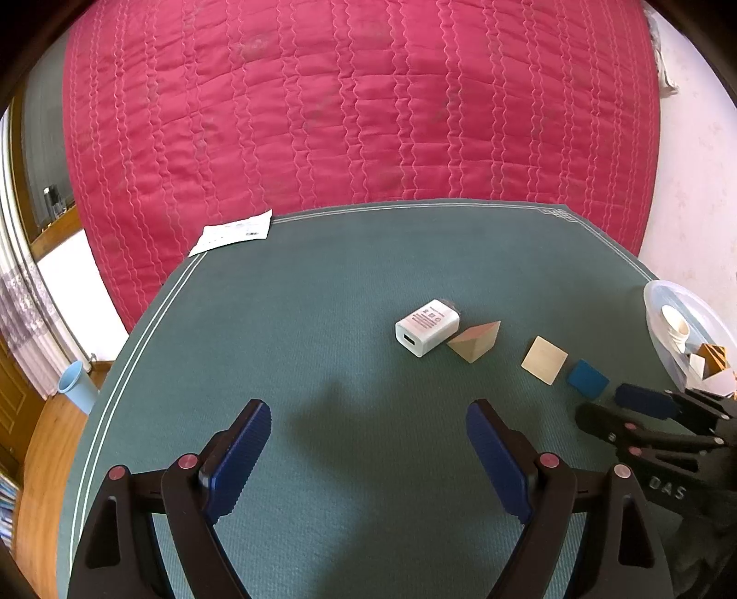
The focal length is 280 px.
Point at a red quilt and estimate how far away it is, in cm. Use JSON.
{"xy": [368, 115], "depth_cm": 41.7}
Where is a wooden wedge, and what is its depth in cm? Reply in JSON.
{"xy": [474, 341], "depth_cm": 19.1}
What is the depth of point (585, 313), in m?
0.236
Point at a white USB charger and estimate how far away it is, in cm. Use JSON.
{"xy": [427, 327], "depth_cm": 20.6}
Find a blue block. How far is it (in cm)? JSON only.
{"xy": [587, 378], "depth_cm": 16.5}
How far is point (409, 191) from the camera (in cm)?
51.3
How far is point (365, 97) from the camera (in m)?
0.394
